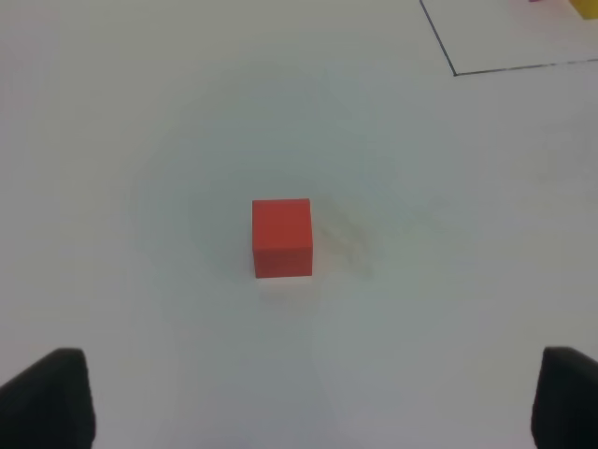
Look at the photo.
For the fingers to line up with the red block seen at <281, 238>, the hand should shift 1.6 cm to the left.
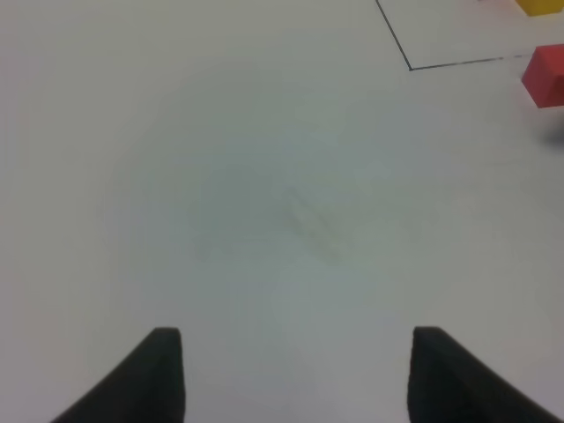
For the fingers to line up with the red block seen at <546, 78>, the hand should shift 22.8 cm to the right.
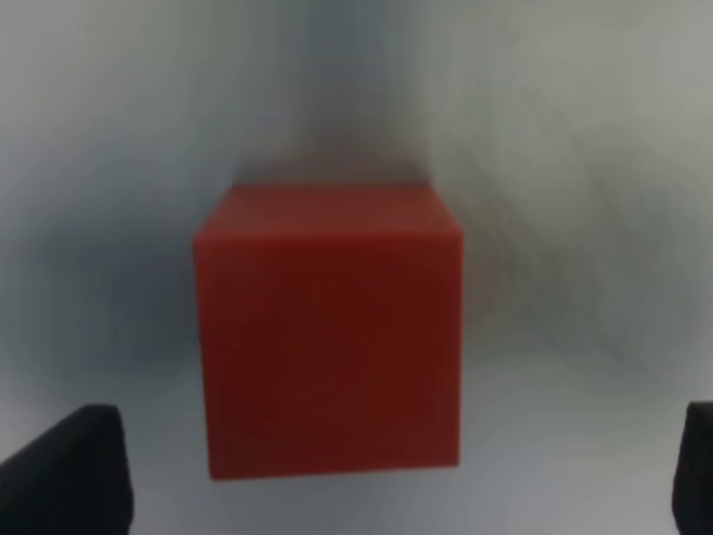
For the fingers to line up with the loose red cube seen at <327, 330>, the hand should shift 1.3 cm to the left.
